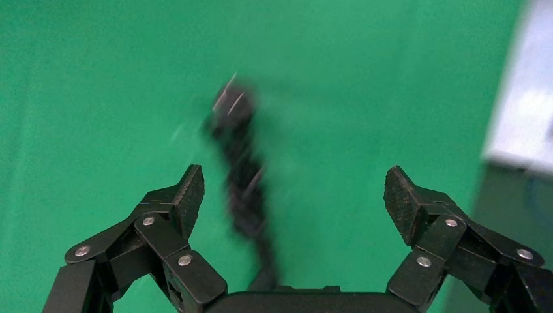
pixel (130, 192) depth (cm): 27.8
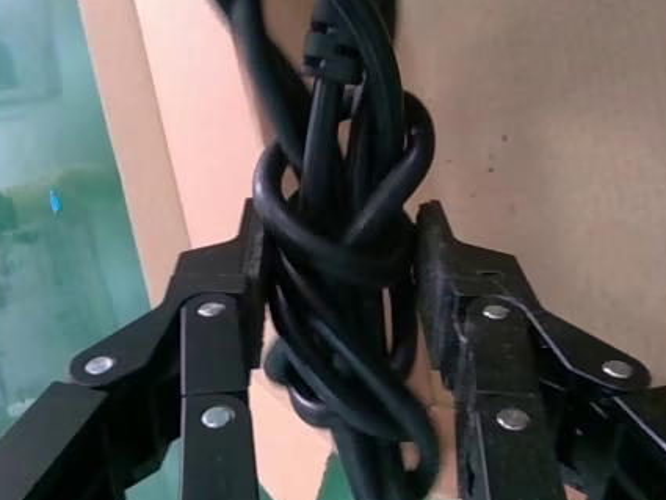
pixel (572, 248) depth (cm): 22.4
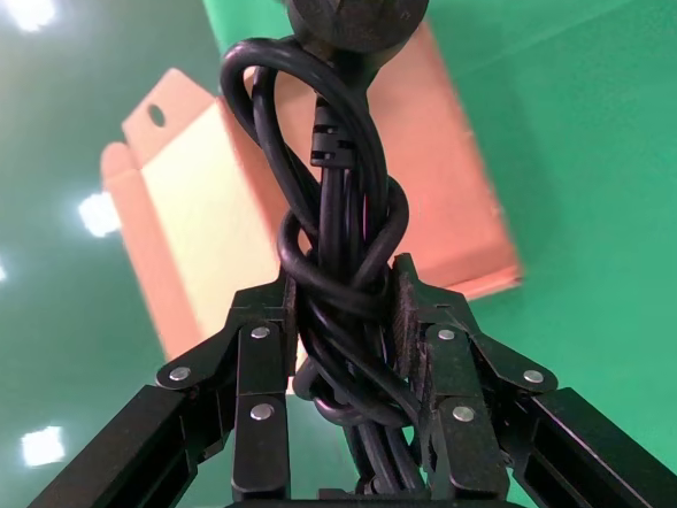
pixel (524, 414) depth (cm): 10.9
